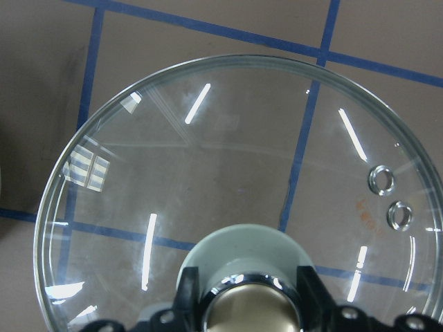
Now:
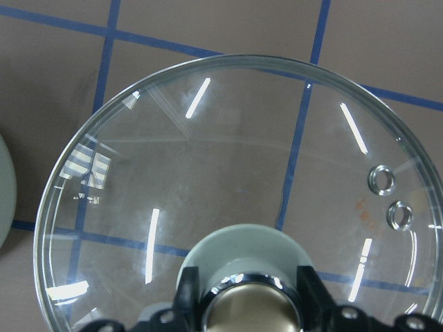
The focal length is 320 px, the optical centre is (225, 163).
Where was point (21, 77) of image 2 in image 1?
[4, 53]
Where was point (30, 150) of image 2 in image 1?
[15, 133]
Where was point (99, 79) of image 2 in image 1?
[88, 55]
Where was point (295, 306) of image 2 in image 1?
on the gripper
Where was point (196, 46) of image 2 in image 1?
[196, 19]
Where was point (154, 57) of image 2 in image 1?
[149, 31]
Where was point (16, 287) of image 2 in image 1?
[3, 278]
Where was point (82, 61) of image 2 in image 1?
[69, 34]
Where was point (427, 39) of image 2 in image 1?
out of view
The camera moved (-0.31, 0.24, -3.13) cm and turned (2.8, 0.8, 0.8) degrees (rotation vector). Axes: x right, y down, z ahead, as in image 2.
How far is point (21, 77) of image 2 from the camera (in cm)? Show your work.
Same point in image 1: (4, 53)
Lens distortion: small
Corrected for the turn = (4, 53) rotated by (-2.8, -0.8, -0.8) degrees = (-1, 72)
Disparity in x = -1 - 21 = -22 px
Pixels from centre = -1 - 225 = -226 px
Depth = (focal length * move right - pixels from centre * move ahead) / disparity = (320 * (-0.31) - (-226) * (-3.13)) / (-22) = (-99.2 - 707.38) / (-22) = -806.58 / (-22) = 36.7 cm
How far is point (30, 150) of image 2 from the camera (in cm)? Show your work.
Same point in image 1: (15, 133)
Lens distortion: small
Corrected for the turn = (15, 133) rotated by (-2.8, -0.8, -0.8) degrees = (9, 151)
Disparity in x = 9 - 30 = -21 px
Pixels from centre = 9 - 225 = -216 px
Depth = (focal length * move right - pixels from centre * move ahead) / disparity = (320 * (-0.31) - (-216) * (-3.13)) / (-21) = (-99.2 - 676.08) / (-21) = -775.28 / (-21) = 36.9 cm
